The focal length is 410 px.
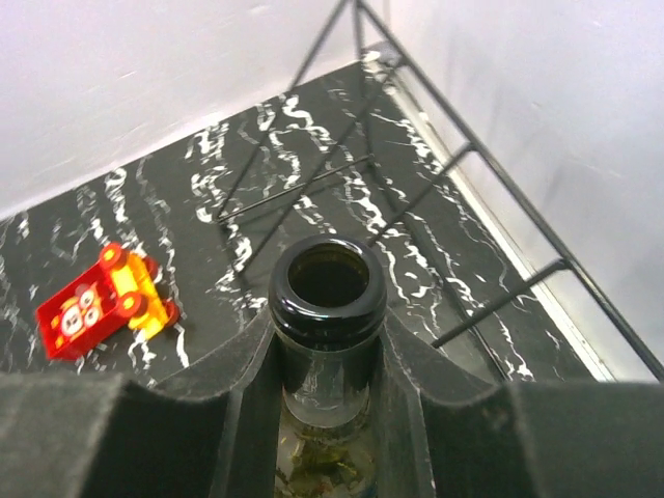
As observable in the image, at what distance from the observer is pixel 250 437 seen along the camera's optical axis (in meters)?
0.062

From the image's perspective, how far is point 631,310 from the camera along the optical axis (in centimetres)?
30.9

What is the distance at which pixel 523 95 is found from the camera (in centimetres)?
31.9

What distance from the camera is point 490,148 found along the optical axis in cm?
40.8

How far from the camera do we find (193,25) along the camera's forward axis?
0.456 meters

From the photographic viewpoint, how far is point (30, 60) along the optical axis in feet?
1.373

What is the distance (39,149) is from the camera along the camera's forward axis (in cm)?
49.7

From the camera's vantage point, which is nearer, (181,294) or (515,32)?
(515,32)

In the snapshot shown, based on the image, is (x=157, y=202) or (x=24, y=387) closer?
(x=24, y=387)

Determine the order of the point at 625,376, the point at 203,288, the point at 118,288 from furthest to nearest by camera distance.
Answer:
the point at 203,288 > the point at 118,288 > the point at 625,376

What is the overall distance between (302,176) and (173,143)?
0.646ft

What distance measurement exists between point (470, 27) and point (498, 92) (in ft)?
0.209

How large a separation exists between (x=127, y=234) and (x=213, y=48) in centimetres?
25.1

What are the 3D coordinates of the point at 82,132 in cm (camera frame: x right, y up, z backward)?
(-31.2, 15.1, -50.3)

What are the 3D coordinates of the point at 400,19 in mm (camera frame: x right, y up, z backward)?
(85, 292, -503)

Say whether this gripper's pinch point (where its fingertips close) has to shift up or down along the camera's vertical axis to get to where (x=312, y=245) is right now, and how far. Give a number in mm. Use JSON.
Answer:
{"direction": "up", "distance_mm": 22}

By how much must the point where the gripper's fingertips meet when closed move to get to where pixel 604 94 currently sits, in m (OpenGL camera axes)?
(0.166, 0.116, -0.094)

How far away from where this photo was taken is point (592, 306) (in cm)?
35.7

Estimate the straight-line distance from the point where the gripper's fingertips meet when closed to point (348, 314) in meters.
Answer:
0.056

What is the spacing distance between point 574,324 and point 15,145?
65.6cm

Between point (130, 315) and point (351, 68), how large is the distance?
42.5 cm

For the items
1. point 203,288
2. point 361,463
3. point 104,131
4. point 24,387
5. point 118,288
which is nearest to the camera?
point 24,387

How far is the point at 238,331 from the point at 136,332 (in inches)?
4.62

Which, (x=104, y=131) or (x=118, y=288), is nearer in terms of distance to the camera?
(x=118, y=288)

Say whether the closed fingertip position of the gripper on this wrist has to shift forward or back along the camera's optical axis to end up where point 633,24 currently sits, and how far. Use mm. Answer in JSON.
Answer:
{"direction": "forward", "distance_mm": 64}

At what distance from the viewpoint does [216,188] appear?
511 millimetres

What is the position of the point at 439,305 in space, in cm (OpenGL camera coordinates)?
(10.7, -5.2, -40.6)
